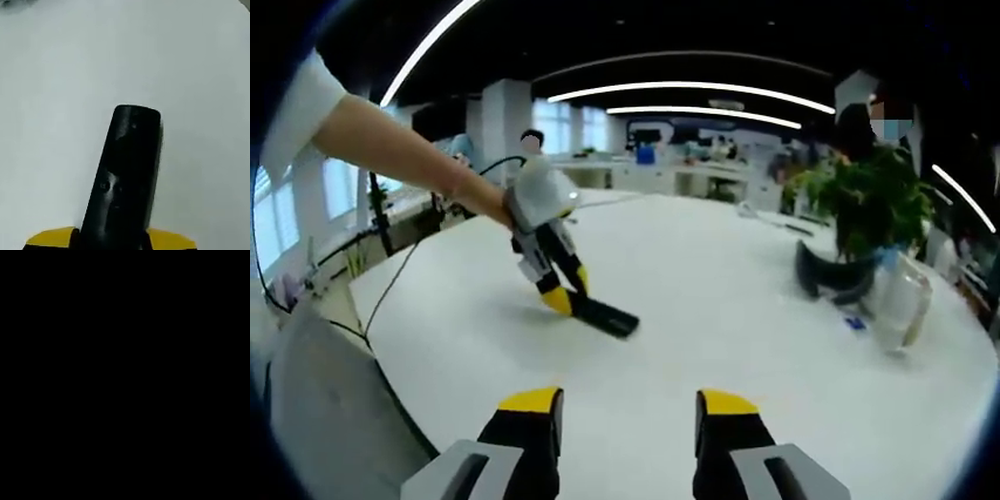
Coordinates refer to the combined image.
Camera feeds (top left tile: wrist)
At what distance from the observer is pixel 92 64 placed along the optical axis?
0.201 m

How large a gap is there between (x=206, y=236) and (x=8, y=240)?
143 mm

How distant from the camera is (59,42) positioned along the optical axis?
222 millimetres

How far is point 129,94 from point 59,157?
82 millimetres

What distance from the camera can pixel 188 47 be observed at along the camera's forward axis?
0.225 metres

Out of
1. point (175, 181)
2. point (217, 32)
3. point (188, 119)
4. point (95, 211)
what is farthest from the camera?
point (217, 32)

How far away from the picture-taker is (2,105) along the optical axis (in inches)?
6.78

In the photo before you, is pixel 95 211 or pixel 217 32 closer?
pixel 95 211

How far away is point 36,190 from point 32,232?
0.031 m

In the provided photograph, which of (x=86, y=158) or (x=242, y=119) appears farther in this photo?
(x=242, y=119)

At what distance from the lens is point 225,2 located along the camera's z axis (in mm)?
326

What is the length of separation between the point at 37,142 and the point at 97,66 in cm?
9.7

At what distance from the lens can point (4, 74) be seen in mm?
194

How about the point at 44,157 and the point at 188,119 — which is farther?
the point at 188,119

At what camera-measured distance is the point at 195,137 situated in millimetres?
161

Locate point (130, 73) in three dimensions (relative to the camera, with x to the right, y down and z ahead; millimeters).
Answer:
(6, -51, 196)

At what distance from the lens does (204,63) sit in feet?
0.690

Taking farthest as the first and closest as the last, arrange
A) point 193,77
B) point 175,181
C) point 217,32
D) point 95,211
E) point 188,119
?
point 217,32, point 193,77, point 188,119, point 175,181, point 95,211

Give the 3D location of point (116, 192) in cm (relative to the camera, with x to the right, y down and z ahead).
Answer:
(-0.5, 3.8, 11.2)

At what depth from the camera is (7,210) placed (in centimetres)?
12.3

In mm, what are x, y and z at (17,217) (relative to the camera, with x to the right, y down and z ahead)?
(-77, 67, 121)

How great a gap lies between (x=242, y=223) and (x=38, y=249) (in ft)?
0.462

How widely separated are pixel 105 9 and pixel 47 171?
24.7 cm
